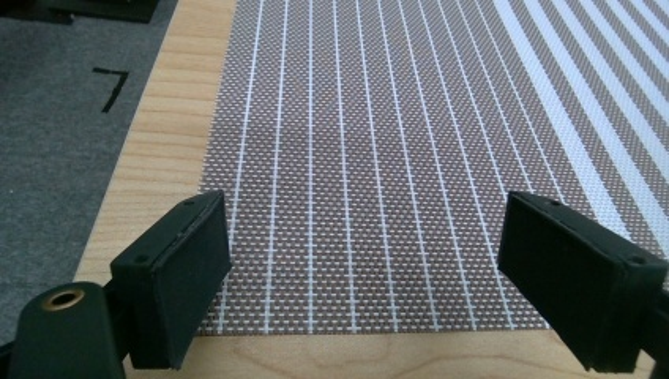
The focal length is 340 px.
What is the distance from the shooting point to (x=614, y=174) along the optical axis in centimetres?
15.1

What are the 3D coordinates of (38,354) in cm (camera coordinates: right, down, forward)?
(-4.2, 2.4, 4.8)

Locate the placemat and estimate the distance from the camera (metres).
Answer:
(379, 158), 0.137 metres

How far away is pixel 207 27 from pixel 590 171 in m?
0.188

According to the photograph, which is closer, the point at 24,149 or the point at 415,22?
the point at 415,22

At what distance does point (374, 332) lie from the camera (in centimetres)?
10.2

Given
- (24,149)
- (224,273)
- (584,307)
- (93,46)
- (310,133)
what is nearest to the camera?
(584,307)

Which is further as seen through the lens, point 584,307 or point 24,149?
point 24,149

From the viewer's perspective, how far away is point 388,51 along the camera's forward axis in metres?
0.173

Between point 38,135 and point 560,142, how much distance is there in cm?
112.3

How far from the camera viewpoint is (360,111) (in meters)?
0.149

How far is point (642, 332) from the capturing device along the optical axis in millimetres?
62

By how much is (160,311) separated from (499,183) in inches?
5.05

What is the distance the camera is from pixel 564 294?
0.073 meters

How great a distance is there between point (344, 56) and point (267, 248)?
0.104 m

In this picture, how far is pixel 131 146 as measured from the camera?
12.4 cm

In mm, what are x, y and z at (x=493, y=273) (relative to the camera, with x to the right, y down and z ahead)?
(55, 29, 118)

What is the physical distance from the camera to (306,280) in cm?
10.8
